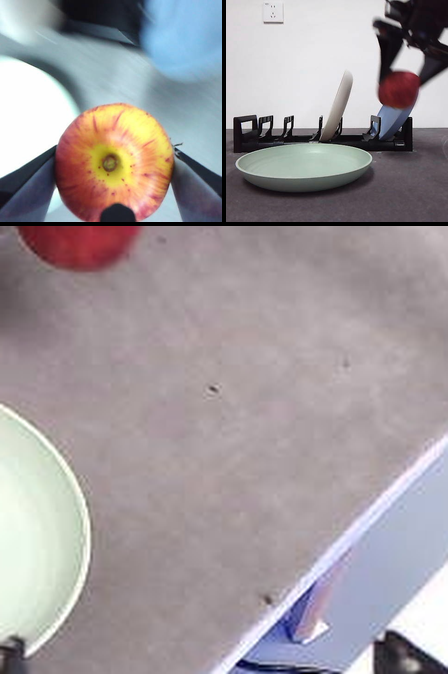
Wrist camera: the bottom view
depth of the point at x=63, y=448 ... 612 millimetres.
depth of the point at x=12, y=270 ... 693 millimetres.
depth of the point at x=56, y=322 ... 675 millimetres.
depth of the point at x=273, y=391 ... 697 millimetres.
depth of the point at x=77, y=647 ... 533 millimetres.
